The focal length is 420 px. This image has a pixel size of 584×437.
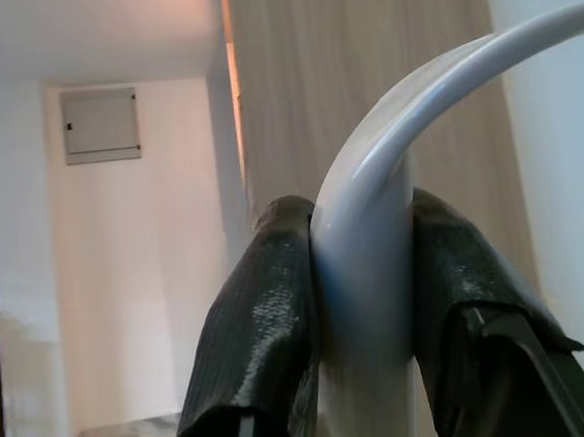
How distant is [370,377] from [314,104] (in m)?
0.69

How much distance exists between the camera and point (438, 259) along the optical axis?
65mm

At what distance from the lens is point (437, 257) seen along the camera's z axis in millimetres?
66

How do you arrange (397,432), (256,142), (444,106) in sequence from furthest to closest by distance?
(256,142) → (397,432) → (444,106)

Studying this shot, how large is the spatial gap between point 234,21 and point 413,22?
0.34 metres

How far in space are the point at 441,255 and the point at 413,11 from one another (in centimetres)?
84.9

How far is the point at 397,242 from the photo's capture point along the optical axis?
0.225ft

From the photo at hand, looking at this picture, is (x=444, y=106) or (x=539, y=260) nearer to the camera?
(x=444, y=106)

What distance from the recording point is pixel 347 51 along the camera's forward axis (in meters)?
0.75

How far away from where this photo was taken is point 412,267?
7.2 centimetres

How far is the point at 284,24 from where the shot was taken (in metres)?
0.74

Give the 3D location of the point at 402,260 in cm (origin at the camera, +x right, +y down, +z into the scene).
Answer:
(1.9, 0.7, 7.0)

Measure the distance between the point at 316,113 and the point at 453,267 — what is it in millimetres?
689

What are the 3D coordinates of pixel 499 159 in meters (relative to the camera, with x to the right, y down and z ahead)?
(0.392, -0.112, 0.779)

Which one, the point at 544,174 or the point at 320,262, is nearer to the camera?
the point at 320,262

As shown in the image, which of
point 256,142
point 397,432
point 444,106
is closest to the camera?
point 444,106

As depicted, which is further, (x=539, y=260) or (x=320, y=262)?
(x=539, y=260)

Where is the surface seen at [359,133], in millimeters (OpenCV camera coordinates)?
(12, -15, 73)

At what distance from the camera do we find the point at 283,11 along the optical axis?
2.425 feet

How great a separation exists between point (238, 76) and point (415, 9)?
371 millimetres

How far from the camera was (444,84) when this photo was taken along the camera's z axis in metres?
0.06

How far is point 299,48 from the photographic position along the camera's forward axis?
73.7 centimetres

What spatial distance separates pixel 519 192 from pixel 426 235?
0.81 m
